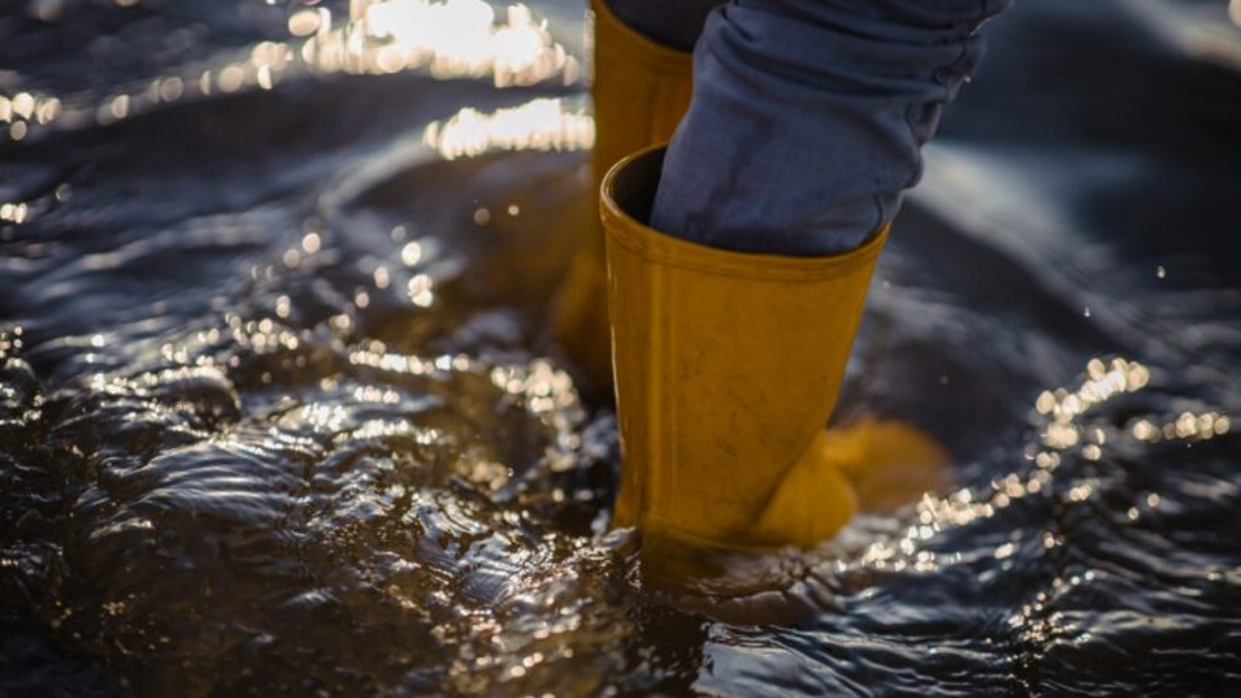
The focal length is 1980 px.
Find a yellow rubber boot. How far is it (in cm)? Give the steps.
Position in the image: (725, 377)
Endpoints: (660, 148), (768, 545)
Apparent size = √((768 − 660)² + (545 − 148)²) = 411 px
Real size ≈ 23.0 cm
Distance = focal length × real size / apparent size = 1980 × 23.0 / 411 = 110.8 cm
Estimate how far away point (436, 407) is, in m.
1.283
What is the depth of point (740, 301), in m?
1.066
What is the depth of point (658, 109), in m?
1.258
